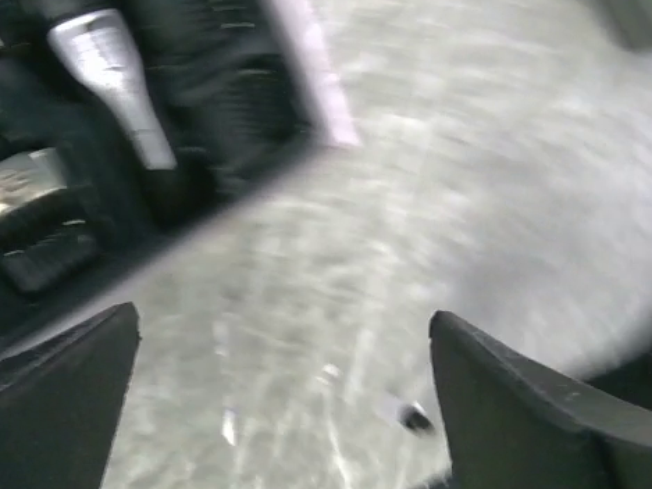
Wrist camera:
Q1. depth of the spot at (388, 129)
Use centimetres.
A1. 41.5

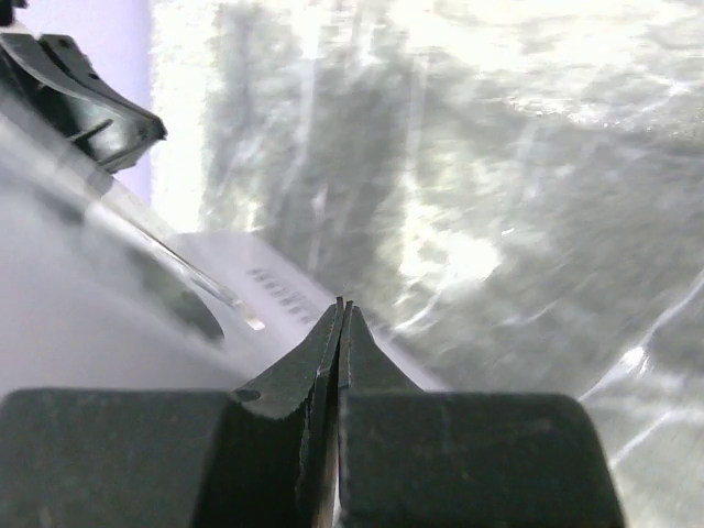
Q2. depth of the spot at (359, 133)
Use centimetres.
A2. 25.4

